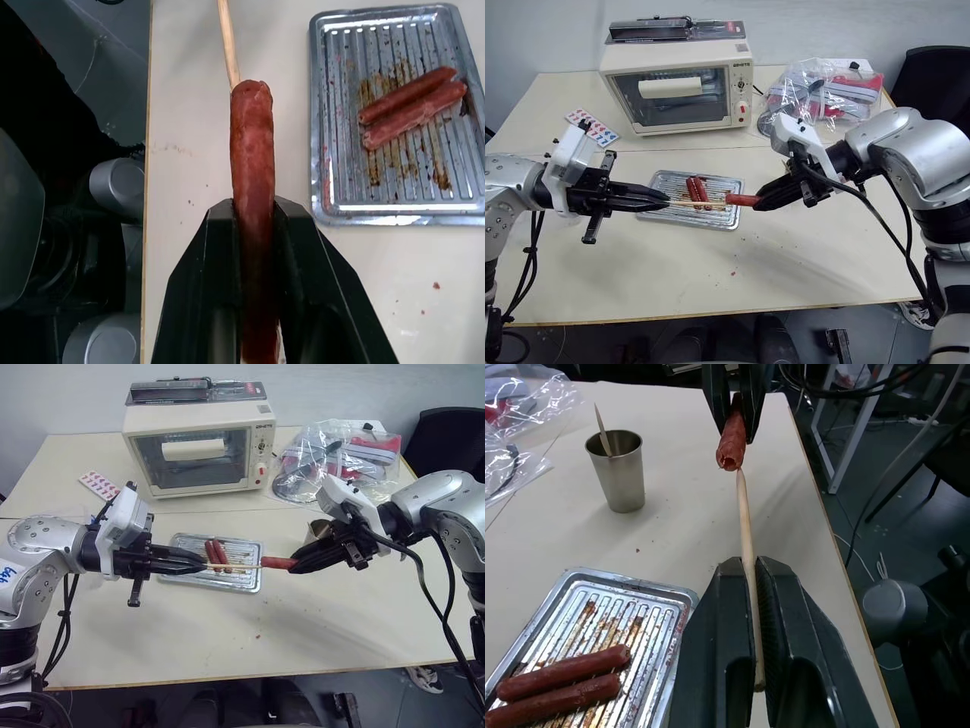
Along the camera's optical axis, how much farther is pixel (400, 76) than the glossy reddish sausage seen at (252, 197)?

18.4 cm.

Which of pixel (175, 136) and pixel (464, 204) is at the front, depth-wise?

Pixel (464, 204).

depth from camera for pixel (160, 240)

27.3 cm.

If I'm looking through this camera, how far away is pixel (307, 221)?

7.6 cm.

What distance is pixel (163, 99) from the camera at?

33.8 cm.

the depth at pixel (400, 129)?

24.1 cm.

